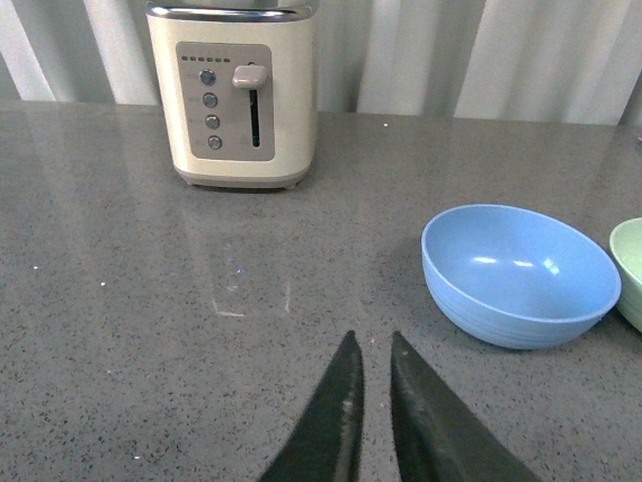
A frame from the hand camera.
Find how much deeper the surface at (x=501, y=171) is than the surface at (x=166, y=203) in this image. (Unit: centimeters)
9.1
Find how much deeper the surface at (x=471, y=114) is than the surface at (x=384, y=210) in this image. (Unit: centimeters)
24.7
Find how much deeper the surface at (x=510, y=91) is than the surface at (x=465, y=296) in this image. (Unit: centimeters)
43.0
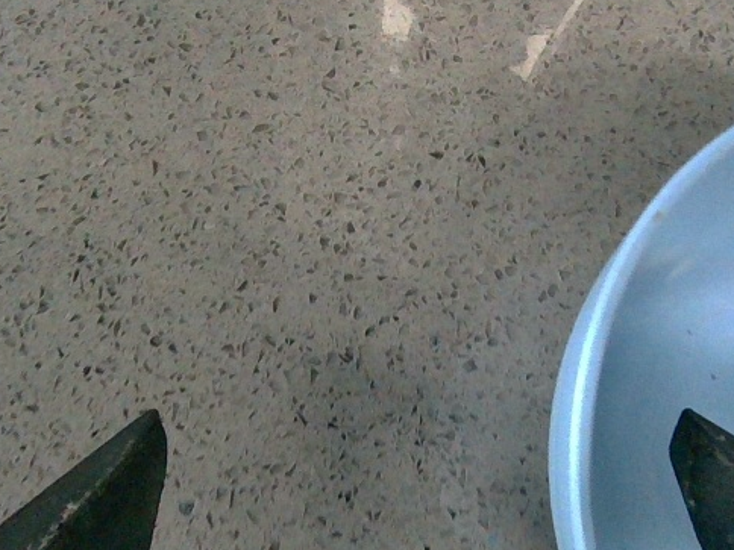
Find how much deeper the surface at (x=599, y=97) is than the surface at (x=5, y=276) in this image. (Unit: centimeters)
2.3
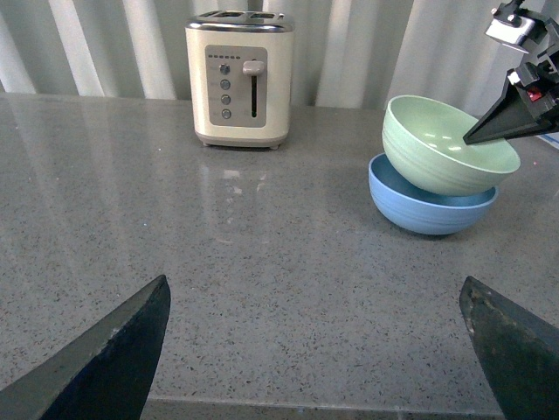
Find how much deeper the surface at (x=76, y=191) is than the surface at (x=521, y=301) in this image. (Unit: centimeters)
13.2
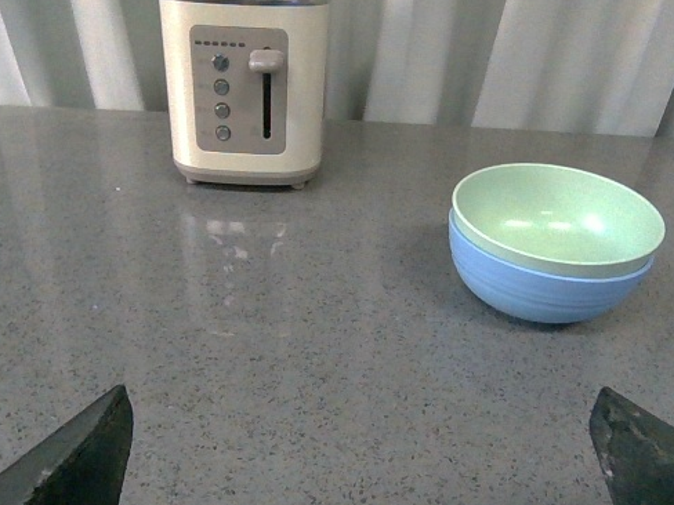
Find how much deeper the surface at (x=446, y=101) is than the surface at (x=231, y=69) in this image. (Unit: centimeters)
32.6
